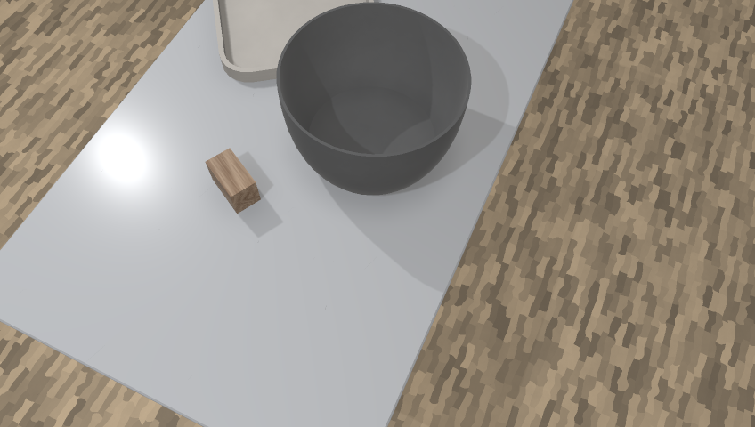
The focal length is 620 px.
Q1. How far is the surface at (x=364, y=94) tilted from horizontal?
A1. 0 deg

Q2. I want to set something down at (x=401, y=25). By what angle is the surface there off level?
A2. 88 deg

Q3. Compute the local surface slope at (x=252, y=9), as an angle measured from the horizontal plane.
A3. 0 deg

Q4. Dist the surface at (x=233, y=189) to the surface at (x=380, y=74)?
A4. 0.264 m

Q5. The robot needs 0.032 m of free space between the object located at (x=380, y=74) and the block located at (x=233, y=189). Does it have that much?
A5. Yep

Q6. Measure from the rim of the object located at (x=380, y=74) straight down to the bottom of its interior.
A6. 0.130 m

